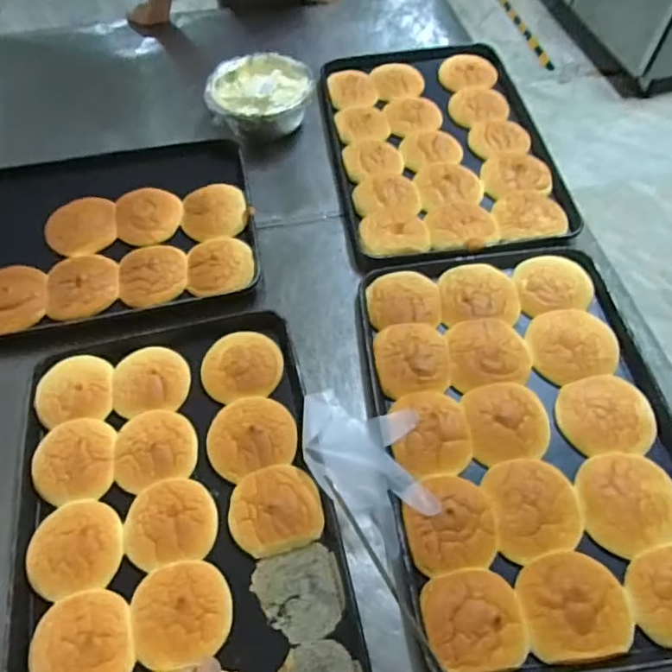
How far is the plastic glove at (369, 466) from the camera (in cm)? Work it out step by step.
Endpoints: (306, 396), (440, 510)
Actual size ~ 23.9 cm
Size in pixels = sqrt((440 - 306)**2 + (510 - 396)**2) = 176 px
Focal length ~ 540 px
Distance from the camera = focal length * actual size / size in pixels = 540 * 23.9 / 176 = 73.3 cm
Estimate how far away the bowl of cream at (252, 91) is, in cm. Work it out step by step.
Endpoints: (203, 96), (312, 96)
Actual size ~ 21.7 cm
Size in pixels = 312 - 203 = 109 px
Distance from the camera = focal length * actual size / size in pixels = 540 * 21.7 / 109 = 107.5 cm
